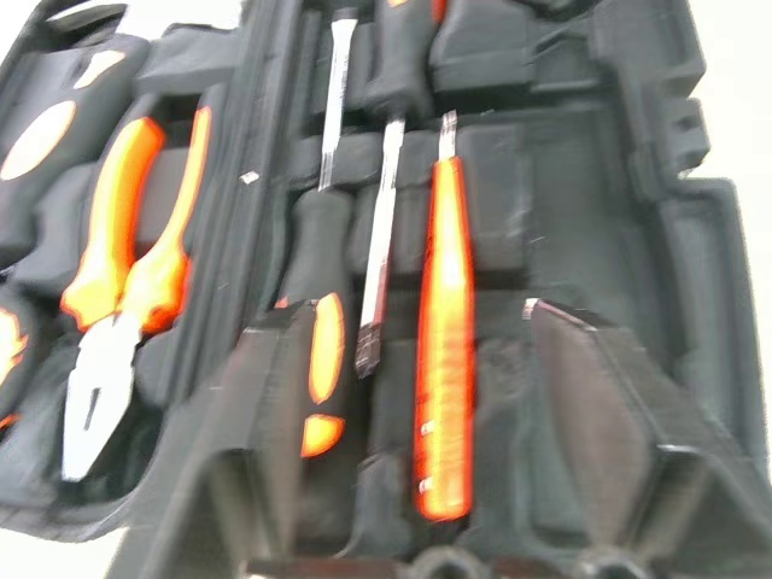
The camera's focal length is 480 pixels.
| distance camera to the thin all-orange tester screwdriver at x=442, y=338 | 129 millimetres |
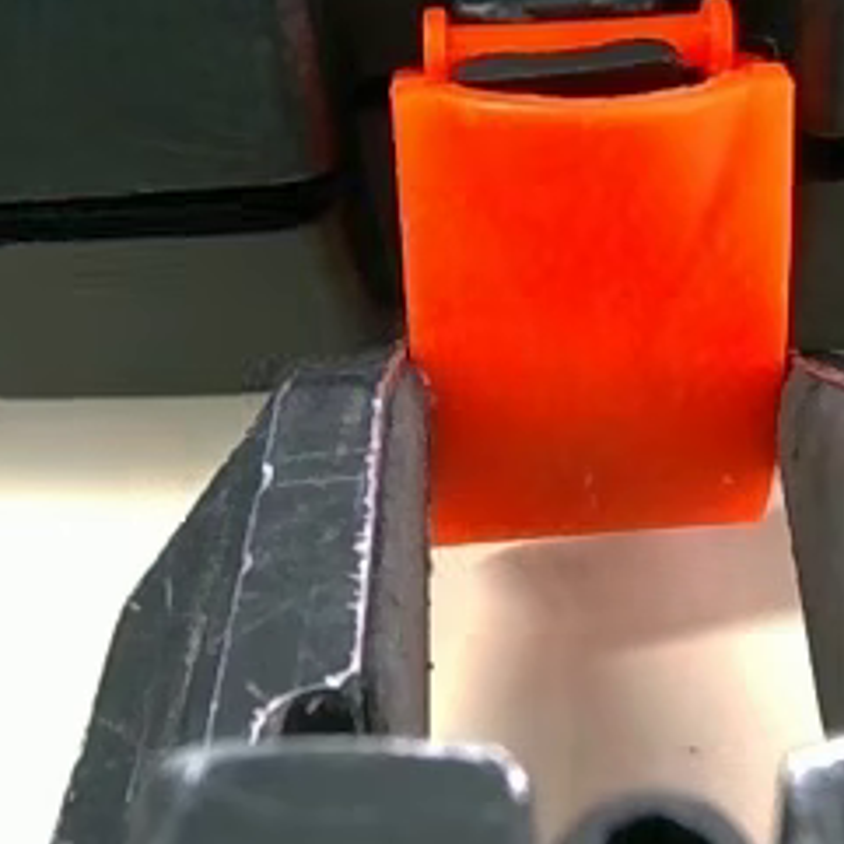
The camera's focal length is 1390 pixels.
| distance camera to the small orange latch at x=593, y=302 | 98 millimetres |
